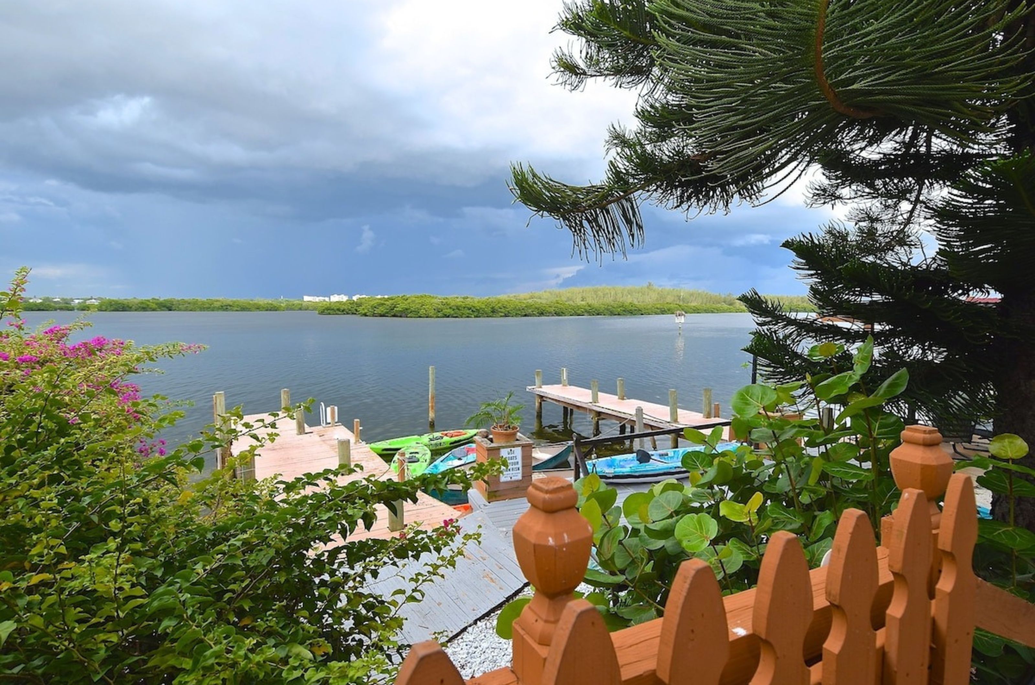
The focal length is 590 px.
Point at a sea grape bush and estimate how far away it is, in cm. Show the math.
Location: (749, 487)
Edges: (504, 630), (905, 385)
Size in pixels = sqrt((905 - 504)^2 + (630 - 385)^2) = 470 px
Real size: about 221.3 cm
Distance from the camera = focal length * real size / size in pixels = 590 * 221.3 / 470 = 277.8 cm
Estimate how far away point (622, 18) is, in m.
3.36
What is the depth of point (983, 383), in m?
3.08
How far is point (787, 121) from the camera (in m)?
2.79
